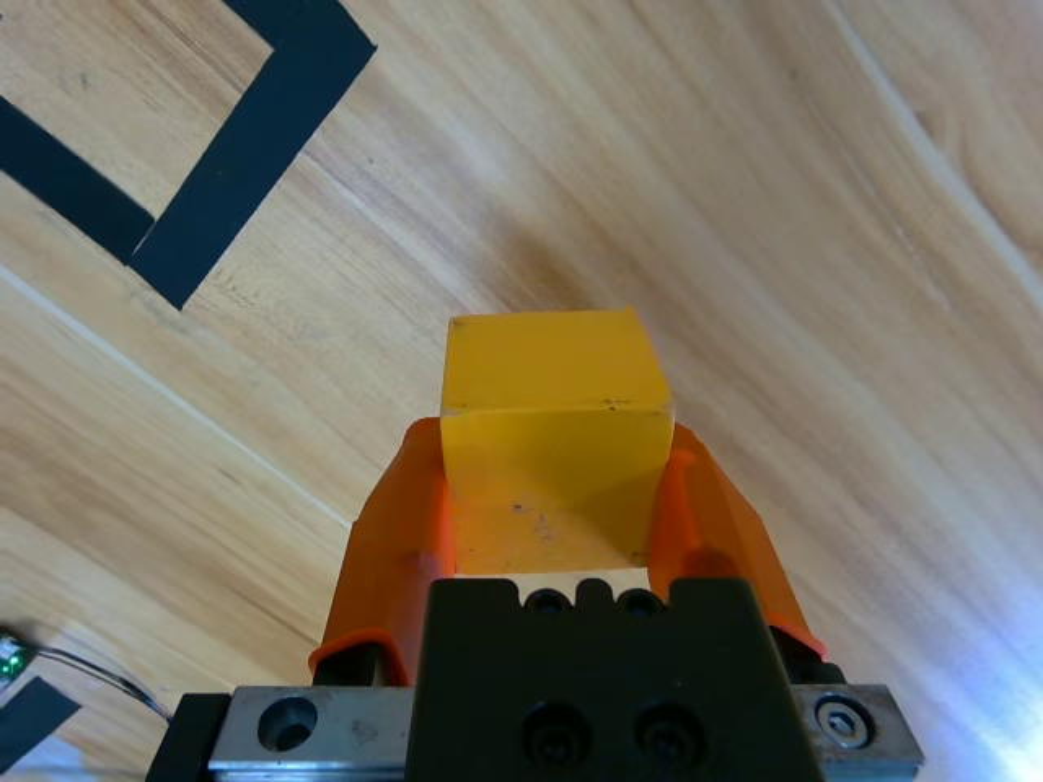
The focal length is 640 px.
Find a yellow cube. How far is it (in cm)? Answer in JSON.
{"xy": [559, 437], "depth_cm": 11.7}
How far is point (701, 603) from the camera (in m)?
0.078
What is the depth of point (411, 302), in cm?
19.8
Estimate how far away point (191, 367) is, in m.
0.212
